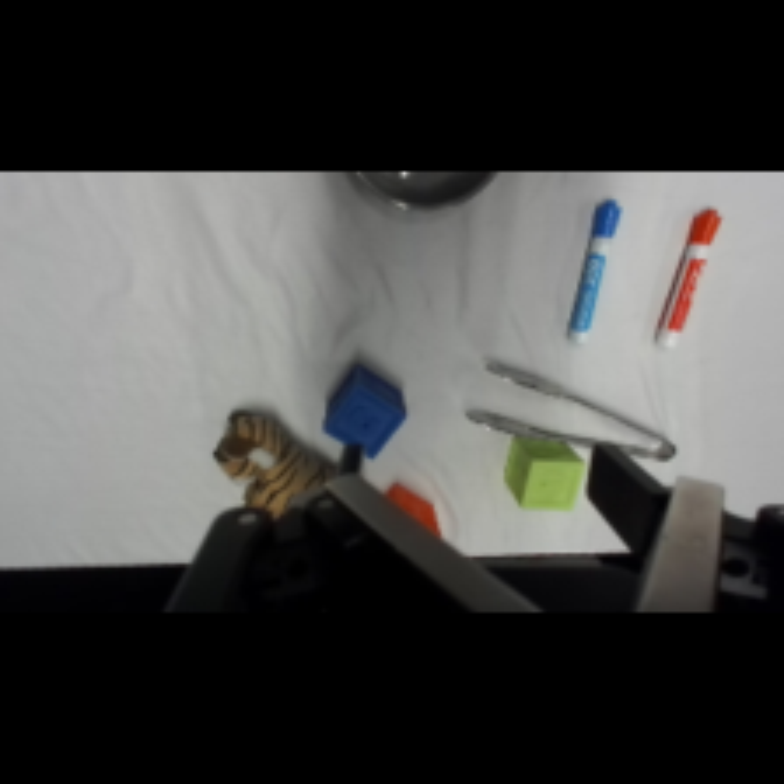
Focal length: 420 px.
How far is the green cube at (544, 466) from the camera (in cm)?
42.0
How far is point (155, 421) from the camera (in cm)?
42.2
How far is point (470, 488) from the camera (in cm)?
47.8
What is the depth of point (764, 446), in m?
0.48
